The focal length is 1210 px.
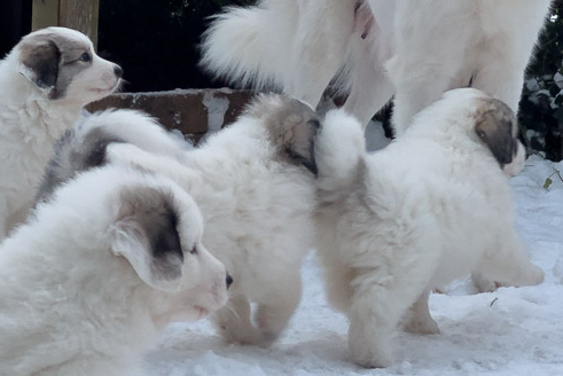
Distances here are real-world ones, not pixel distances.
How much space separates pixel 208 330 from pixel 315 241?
20.2 inches

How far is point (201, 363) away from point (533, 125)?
3902 millimetres

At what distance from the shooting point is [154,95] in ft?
20.5

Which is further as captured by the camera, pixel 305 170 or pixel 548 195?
pixel 548 195

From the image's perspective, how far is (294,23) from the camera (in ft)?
18.1

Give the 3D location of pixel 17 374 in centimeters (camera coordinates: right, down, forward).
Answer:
(-44, 31, 203)

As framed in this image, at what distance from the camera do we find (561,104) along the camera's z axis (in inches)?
253

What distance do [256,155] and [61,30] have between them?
1.01 meters

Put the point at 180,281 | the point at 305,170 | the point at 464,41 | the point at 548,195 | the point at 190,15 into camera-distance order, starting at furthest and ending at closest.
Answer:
the point at 190,15
the point at 548,195
the point at 464,41
the point at 305,170
the point at 180,281

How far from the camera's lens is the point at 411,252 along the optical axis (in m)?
3.39

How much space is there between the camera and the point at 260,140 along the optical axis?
342cm

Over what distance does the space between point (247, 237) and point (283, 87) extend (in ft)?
7.80

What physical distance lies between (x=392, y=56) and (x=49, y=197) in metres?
2.14

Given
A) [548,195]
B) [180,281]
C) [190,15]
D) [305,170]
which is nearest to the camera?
[180,281]

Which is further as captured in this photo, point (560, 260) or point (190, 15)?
point (190, 15)

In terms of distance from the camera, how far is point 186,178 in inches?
127

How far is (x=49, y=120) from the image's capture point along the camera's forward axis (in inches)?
153

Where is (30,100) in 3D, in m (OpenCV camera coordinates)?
(-0.81, -0.28, 3.84)

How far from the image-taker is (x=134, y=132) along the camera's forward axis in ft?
10.6

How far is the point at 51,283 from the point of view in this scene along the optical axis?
2.12 meters

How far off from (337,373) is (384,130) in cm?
421

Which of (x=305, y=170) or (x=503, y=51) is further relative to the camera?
(x=503, y=51)

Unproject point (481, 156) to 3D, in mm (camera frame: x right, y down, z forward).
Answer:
(612, -98, 3732)
